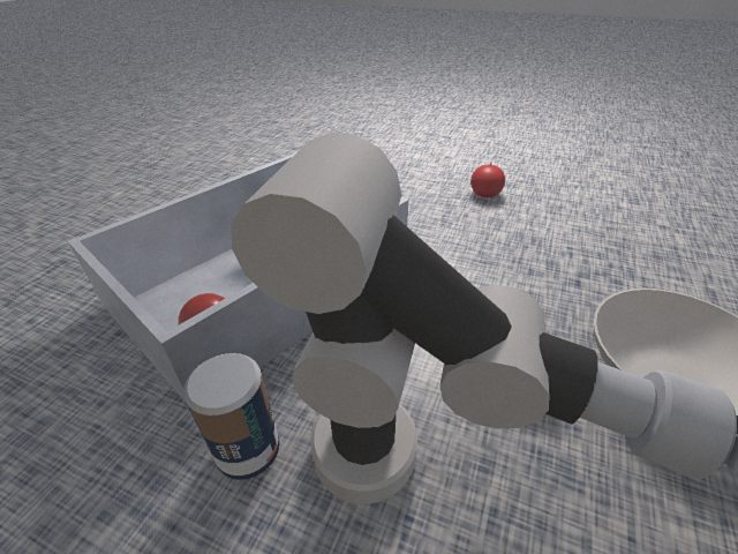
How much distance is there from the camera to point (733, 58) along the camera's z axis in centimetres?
178.7

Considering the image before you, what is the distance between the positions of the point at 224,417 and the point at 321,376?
108mm

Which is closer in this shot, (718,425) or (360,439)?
(718,425)

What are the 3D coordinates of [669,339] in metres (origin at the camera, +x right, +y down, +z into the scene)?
(0.392, 0.082, 0.546)

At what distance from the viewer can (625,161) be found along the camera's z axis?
99.7cm

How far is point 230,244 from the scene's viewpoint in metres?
0.721

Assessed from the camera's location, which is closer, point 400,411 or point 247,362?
point 247,362

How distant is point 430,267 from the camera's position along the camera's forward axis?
27.9 cm

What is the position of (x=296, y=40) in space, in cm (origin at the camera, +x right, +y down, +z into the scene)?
(-37.7, -123.2, 218.6)

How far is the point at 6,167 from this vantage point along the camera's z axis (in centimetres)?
100.4

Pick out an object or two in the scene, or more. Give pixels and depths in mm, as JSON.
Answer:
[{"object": "bowl", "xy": [669, 337], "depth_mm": 547}, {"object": "can", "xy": [233, 414], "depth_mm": 350}]

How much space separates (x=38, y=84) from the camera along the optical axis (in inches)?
62.09

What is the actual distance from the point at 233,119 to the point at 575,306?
42.76 inches

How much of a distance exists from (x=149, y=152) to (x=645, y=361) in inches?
44.70

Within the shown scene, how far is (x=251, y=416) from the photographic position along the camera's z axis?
14.46 inches

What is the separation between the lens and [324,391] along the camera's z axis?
0.311 metres

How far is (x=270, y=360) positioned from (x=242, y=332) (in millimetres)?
75

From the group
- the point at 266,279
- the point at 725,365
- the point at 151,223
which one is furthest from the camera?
the point at 151,223
